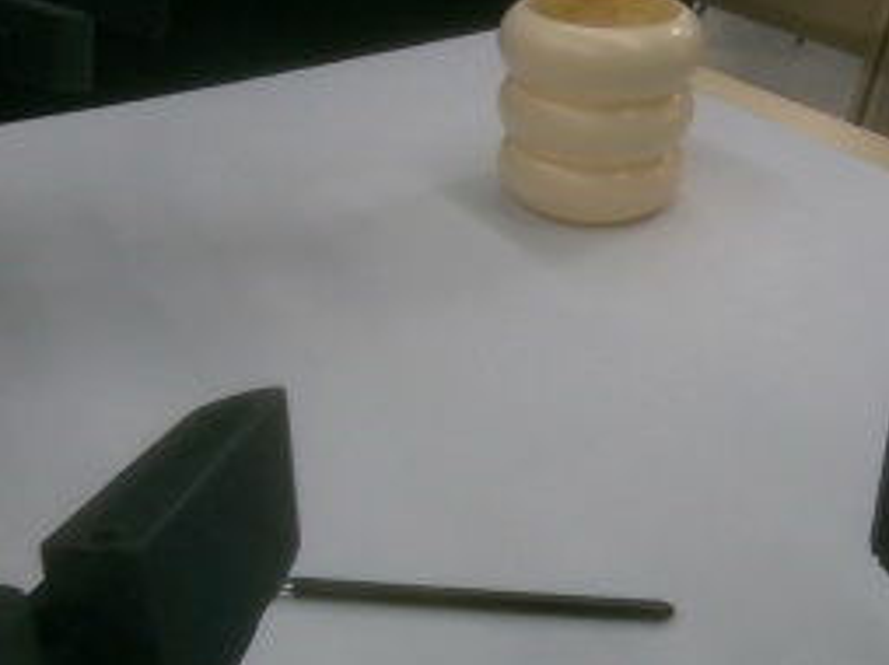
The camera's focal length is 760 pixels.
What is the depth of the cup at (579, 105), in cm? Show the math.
Physical span ≈ 9.4 cm
Edges: (502, 105), (691, 105)
Span in the image = 691 − 502 = 189 px
Distance from the camera = focal length × physical span ÷ span in the image = 760 × 9.4 ÷ 189 = 37.8 cm
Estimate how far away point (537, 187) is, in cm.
39.3
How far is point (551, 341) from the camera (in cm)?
32.7
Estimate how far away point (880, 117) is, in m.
1.642
